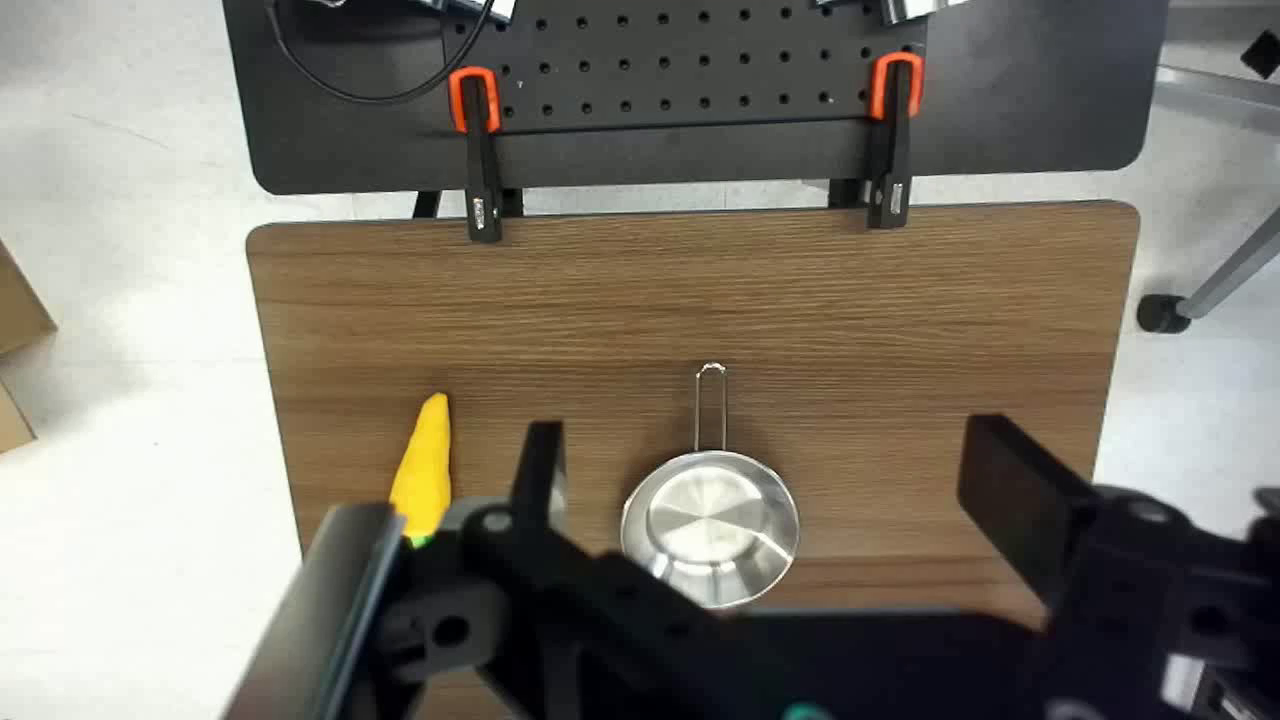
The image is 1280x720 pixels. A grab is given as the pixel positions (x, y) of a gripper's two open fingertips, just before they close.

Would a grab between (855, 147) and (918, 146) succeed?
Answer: Yes

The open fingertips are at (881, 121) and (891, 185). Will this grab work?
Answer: No

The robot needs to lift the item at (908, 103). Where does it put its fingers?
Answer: [[860, 141], [917, 141]]

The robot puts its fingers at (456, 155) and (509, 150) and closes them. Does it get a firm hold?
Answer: Yes

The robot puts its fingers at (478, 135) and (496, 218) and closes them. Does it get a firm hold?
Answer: No

